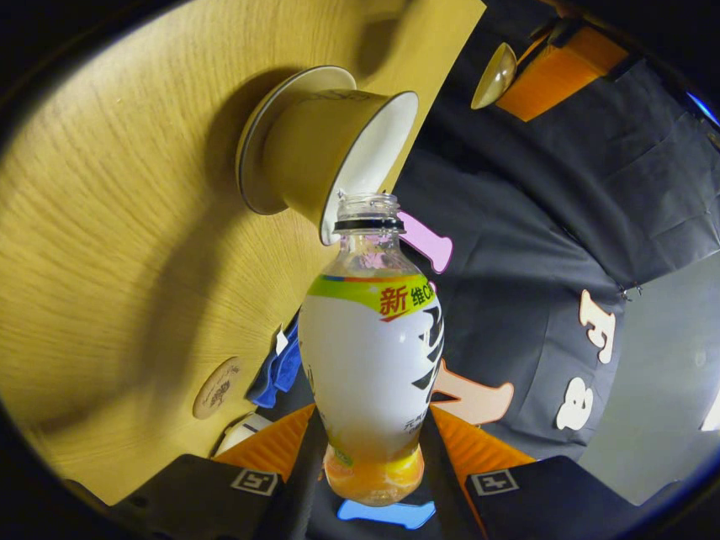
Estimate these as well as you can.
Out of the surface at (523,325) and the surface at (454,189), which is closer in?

The surface at (523,325), it seems.

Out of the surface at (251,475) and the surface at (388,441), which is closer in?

The surface at (251,475), it seems.

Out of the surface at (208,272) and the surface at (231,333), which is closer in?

The surface at (208,272), it seems.

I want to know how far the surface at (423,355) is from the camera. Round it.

It's 10 cm away.

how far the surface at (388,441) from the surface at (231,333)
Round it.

approx 21 cm

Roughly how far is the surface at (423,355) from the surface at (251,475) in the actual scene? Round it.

That's roughly 8 cm.

